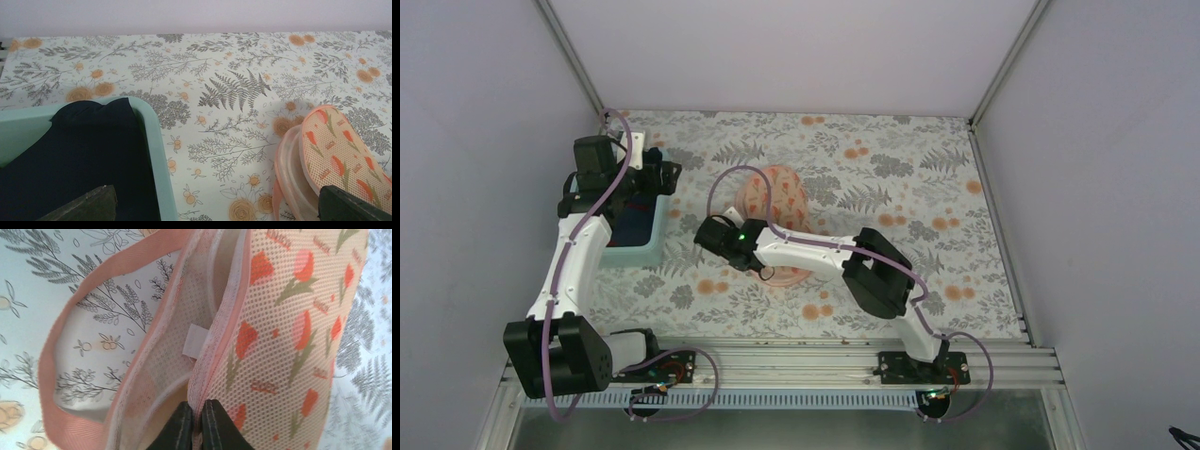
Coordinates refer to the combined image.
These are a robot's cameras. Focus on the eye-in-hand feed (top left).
The gap between the jaw tips and the bag located at x=344, y=155 is about 30 cm.
